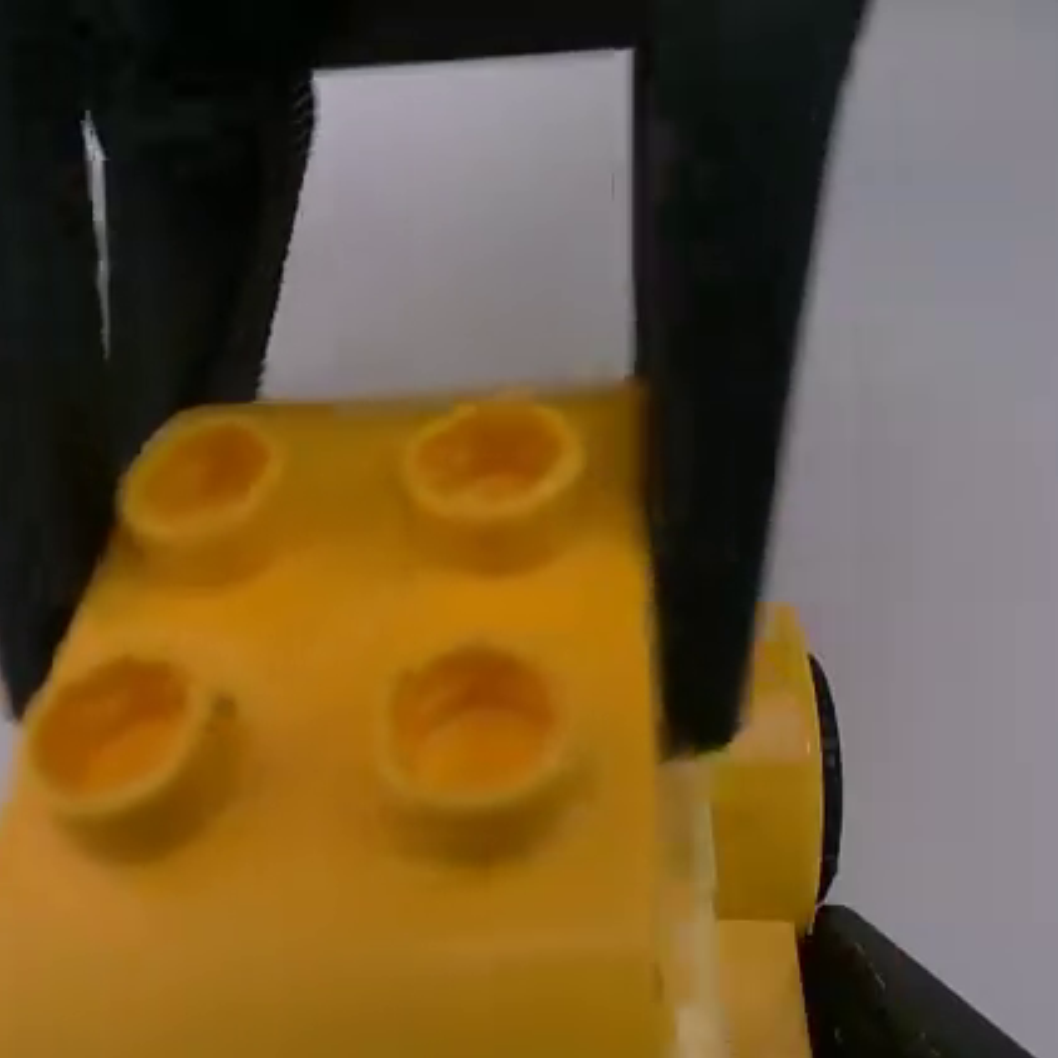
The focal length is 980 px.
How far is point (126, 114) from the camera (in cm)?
9.1
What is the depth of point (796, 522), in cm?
14.6
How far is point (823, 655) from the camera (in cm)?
13.1
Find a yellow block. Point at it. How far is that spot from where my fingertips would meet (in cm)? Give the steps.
Where the fingertips would meet: pixel (480, 966), depth ≈ 9.5 cm
Yellow block: pixel (307, 933), depth ≈ 4.2 cm
Forward = object depth − fingertip depth = 4.2 − 9.5 = -5.3 cm
Right of the fingertips ≈ -0.8 cm
Down from the fingertips ≈ -2.1 cm
Total distance = √(forward² + right² + down²) = √((-5.3)² + (-0.8)² + (-2.1)²) = 5.8 cm
